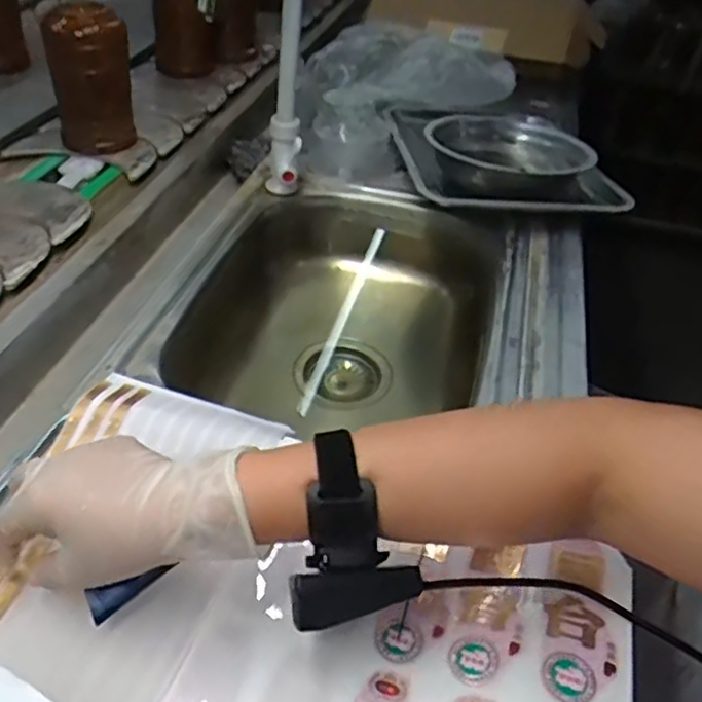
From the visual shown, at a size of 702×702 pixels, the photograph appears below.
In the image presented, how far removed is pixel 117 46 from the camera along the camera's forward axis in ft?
2.526

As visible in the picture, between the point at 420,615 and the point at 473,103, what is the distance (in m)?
0.802

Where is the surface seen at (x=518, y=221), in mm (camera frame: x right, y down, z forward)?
(191, -148, 787)

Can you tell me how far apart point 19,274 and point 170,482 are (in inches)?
14.17

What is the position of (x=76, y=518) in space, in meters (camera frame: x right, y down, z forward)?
(-0.144, 0.088, 0.356)

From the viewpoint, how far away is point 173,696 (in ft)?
1.249

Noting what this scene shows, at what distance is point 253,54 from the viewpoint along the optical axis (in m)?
1.114

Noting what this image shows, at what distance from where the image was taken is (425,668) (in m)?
0.402

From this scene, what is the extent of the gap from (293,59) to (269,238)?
219 millimetres

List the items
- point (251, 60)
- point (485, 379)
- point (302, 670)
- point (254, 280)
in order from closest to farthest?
point (302, 670) → point (485, 379) → point (254, 280) → point (251, 60)

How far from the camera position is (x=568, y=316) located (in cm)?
66.7

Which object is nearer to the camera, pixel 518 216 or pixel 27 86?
pixel 518 216

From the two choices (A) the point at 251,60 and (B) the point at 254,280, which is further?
(A) the point at 251,60

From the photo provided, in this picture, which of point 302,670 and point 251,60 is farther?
point 251,60

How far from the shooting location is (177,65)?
102.9cm

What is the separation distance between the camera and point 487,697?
385mm

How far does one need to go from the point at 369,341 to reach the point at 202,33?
0.571m

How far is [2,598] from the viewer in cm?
41.0

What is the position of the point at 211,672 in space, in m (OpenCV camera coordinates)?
(-0.080, 0.183, 0.391)

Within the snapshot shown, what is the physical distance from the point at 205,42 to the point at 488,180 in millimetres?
528

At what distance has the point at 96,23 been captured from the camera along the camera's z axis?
76.7 centimetres

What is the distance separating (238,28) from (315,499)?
3.131 ft

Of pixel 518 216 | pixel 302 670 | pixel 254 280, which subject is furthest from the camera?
pixel 254 280
